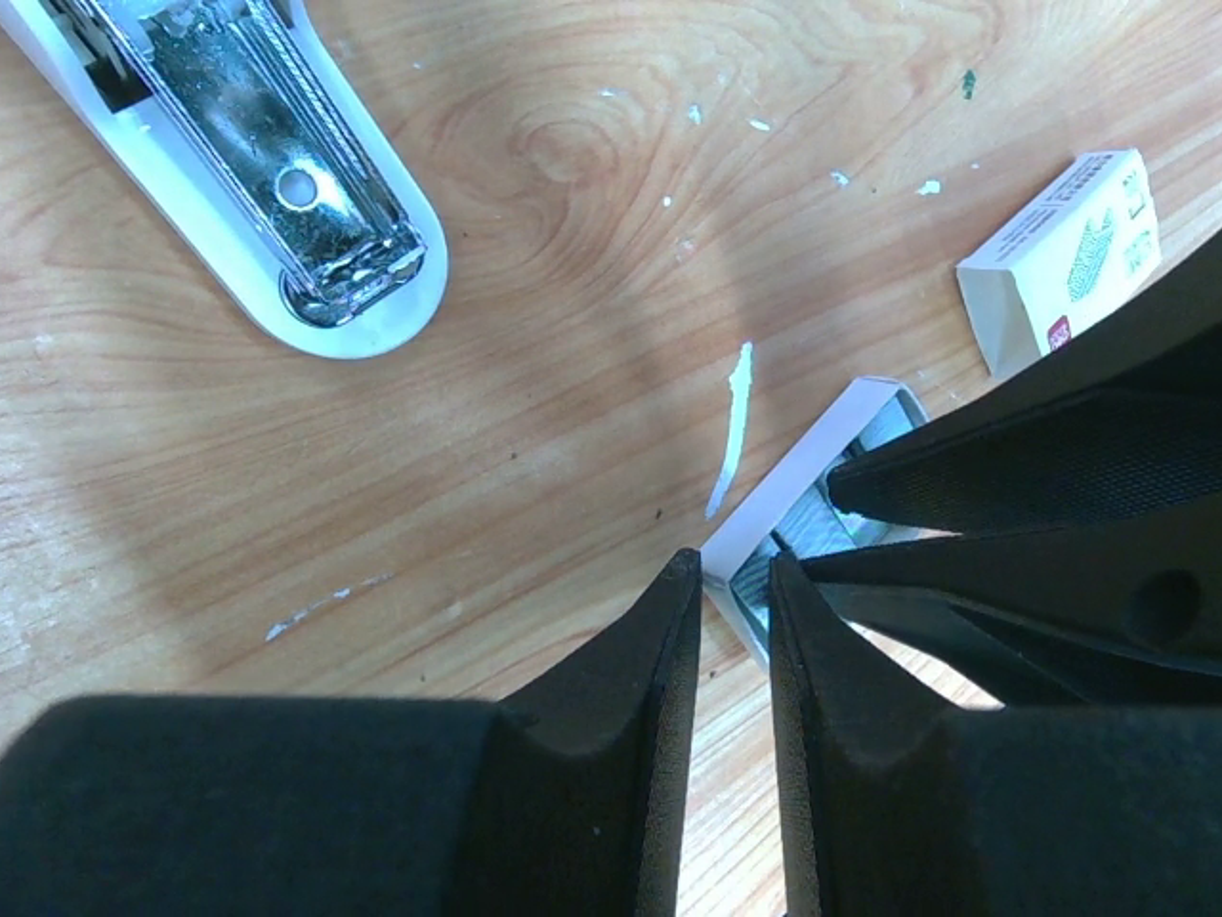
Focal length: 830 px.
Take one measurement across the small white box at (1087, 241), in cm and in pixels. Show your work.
Physical span ≈ 5.7 cm
Opposite edges: (977, 340), (1149, 187)
Apparent span = √((1149 − 977)² + (340 − 187)²) = 230 px
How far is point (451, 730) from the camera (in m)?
0.034
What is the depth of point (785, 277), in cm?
16.0
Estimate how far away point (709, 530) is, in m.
0.158
